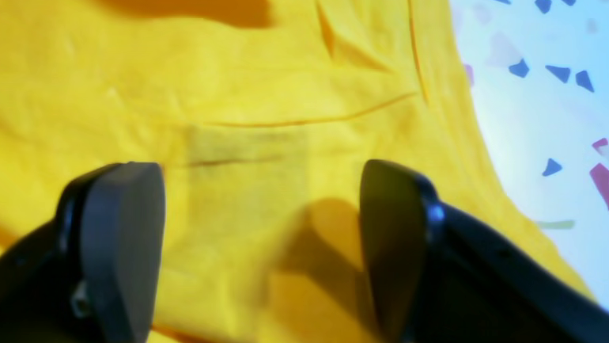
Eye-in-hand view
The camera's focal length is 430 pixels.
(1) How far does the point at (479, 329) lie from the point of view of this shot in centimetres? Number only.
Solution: 7.3
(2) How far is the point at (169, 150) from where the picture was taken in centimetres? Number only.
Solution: 12.3
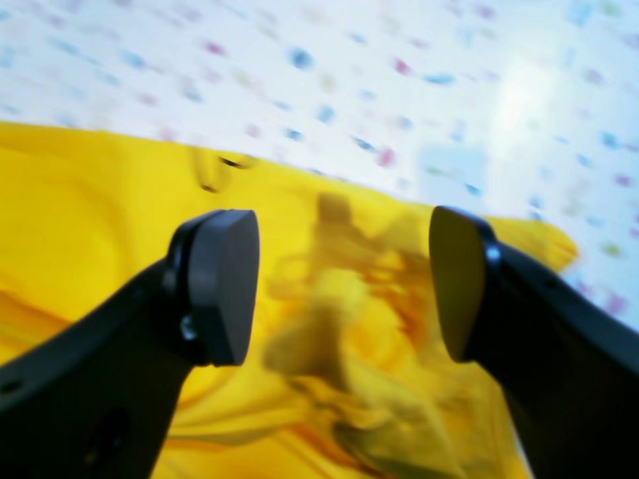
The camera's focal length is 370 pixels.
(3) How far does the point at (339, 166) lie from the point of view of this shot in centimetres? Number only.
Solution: 23.3
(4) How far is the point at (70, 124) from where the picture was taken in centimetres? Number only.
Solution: 24.4
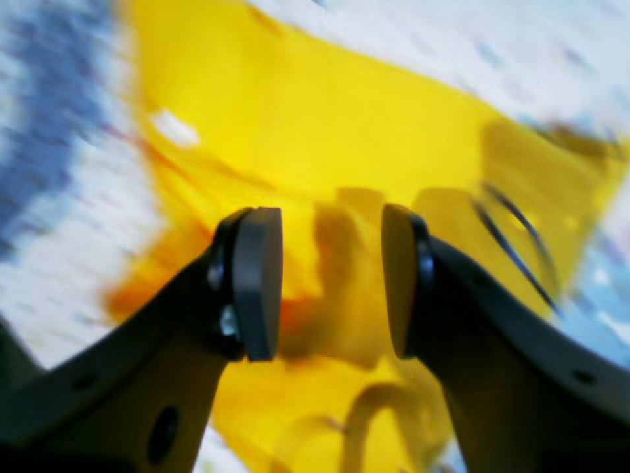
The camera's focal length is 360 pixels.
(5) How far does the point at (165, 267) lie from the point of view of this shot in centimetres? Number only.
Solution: 27.0
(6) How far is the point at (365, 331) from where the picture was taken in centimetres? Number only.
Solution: 20.2
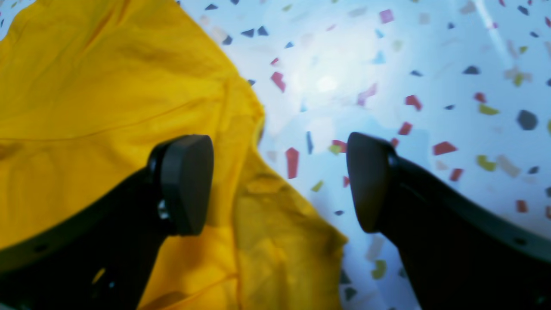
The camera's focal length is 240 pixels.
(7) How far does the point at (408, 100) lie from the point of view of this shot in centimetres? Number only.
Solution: 15.5
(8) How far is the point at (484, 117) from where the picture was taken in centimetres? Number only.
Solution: 14.9
